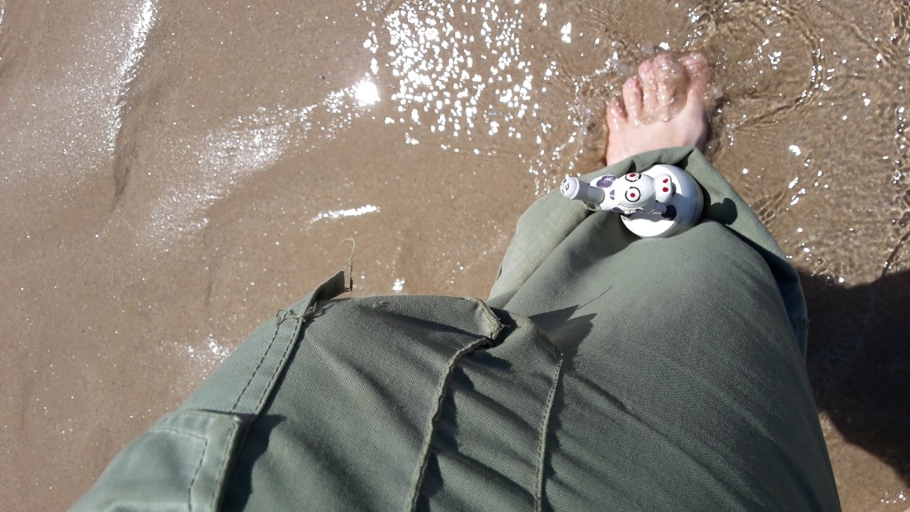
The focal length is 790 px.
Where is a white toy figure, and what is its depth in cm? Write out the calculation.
Location: (643, 198)
Opposite edges: (560, 188), (699, 206)
Span in the image = √((699 − 560)² + (206 − 188)²) = 140 px
Real span ≈ 8.0 cm
Distance from the camera = focal length × real span / span in the image = 790 × 8.0 / 140 = 45.1 cm
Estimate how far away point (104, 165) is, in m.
0.597
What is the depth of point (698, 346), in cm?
36.9
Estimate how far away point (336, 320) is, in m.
0.303
